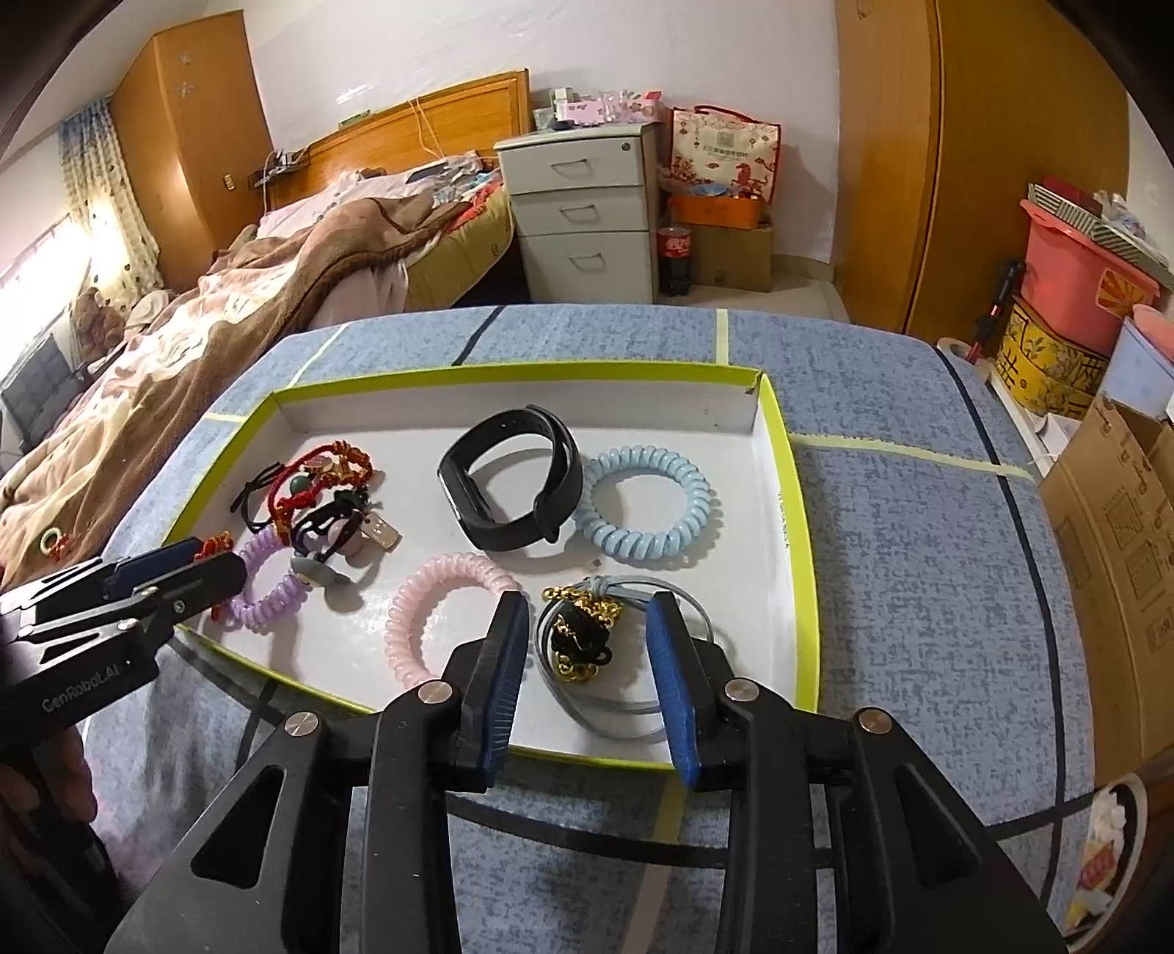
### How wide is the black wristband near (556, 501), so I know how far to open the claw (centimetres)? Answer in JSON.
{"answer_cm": 5.0}

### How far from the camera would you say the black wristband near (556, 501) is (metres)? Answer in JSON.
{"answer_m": 0.155}

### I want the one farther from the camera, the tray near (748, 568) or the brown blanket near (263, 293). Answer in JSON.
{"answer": "brown blanket"}

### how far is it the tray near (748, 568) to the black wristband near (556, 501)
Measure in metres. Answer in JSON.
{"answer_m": 0.071}

